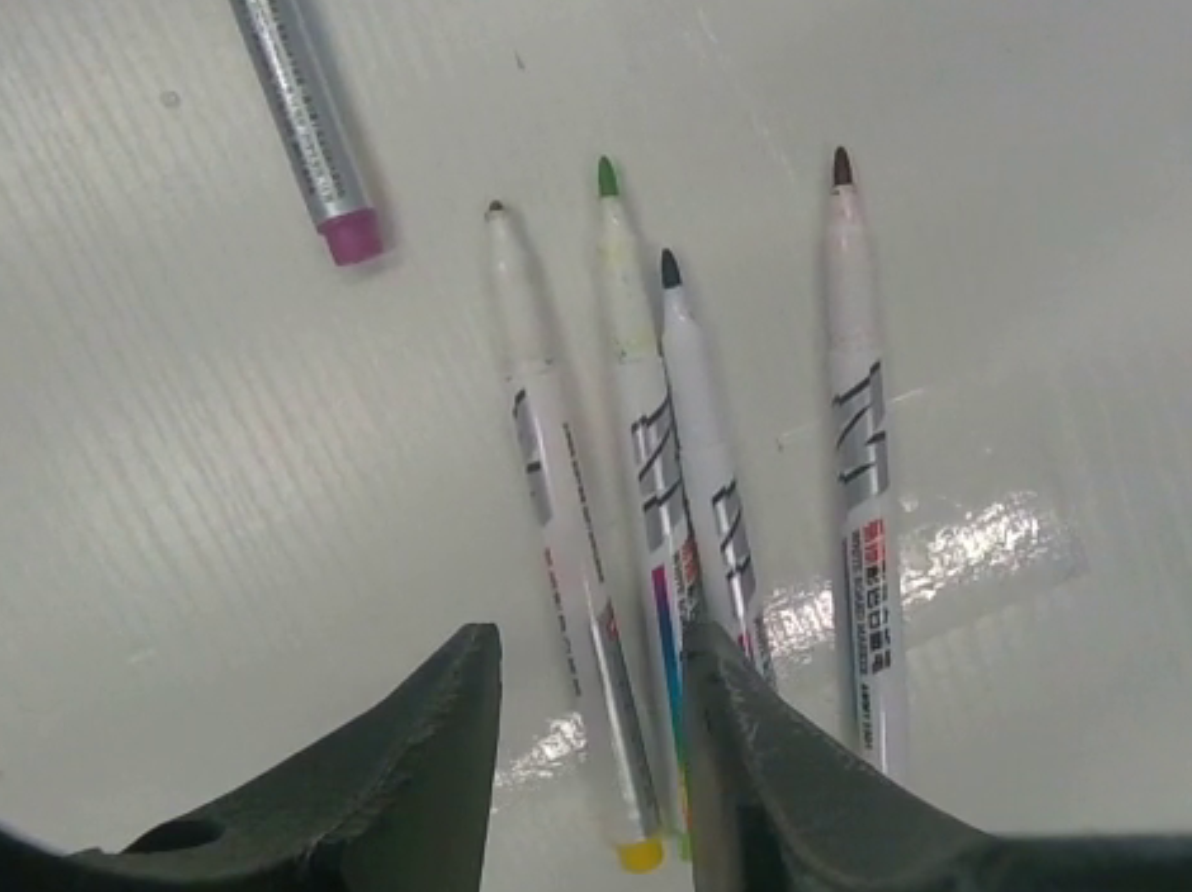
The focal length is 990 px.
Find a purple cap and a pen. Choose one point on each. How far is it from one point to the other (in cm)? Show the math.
Purple cap: pixel (353, 234), depth ≈ 16.9 cm
Pen: pixel (617, 761), depth ≈ 19.2 cm
Offset across the image ≈ 10.7 cm
Depth offset = 19.2 − 16.9 = 2.3 cm
Straight-line distance = √(offset across the image² + depth offset²) = √(10.7² + 2.3²) = 10.9 cm
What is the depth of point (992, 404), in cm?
19.1
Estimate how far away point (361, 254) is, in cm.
17.1
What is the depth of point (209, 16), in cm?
16.7
